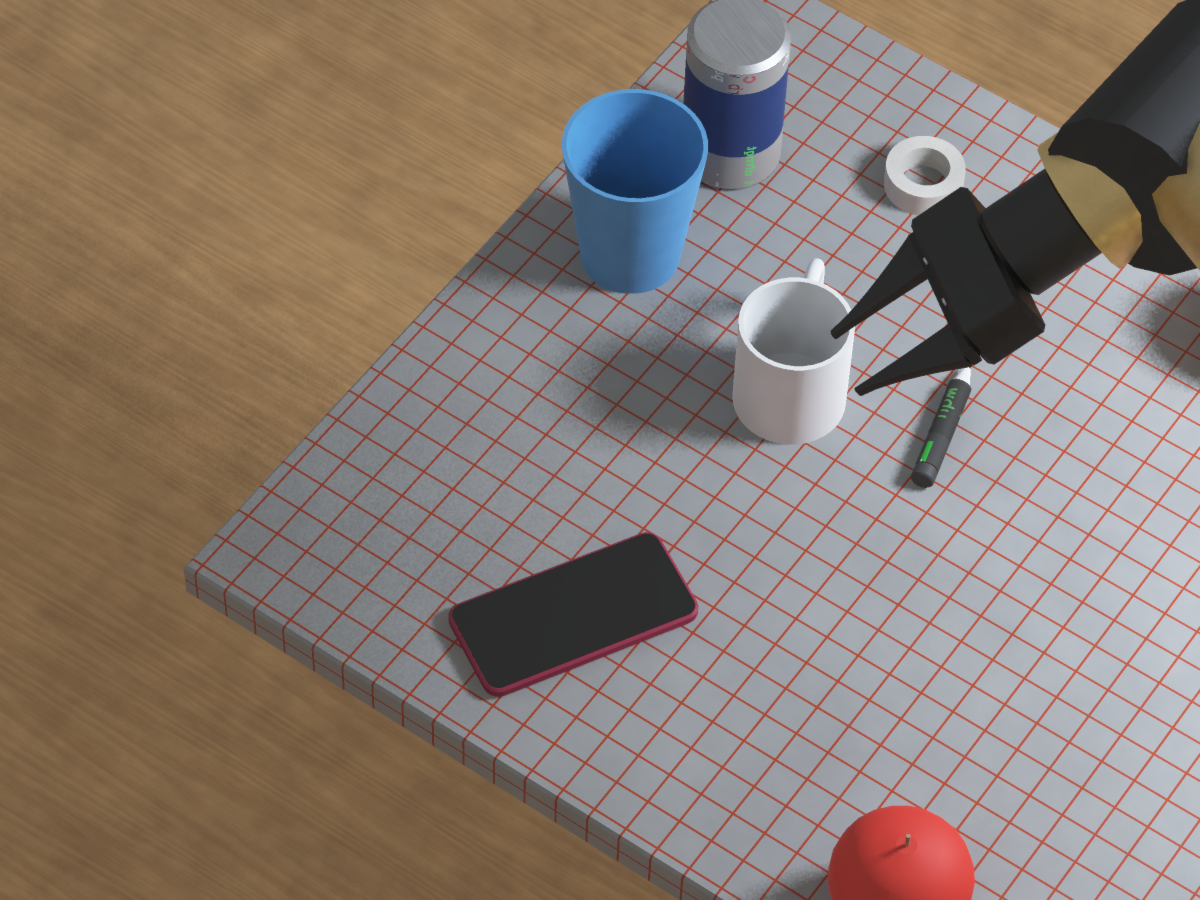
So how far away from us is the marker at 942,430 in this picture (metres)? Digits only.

2.43

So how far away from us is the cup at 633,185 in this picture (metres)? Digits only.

2.52

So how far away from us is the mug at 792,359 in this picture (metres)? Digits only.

2.48

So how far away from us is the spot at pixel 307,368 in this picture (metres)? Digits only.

3.40

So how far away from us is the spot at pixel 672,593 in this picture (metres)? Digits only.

2.37

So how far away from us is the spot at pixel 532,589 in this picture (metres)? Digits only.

2.37

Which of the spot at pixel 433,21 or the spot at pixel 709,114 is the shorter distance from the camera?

spot at pixel 709,114

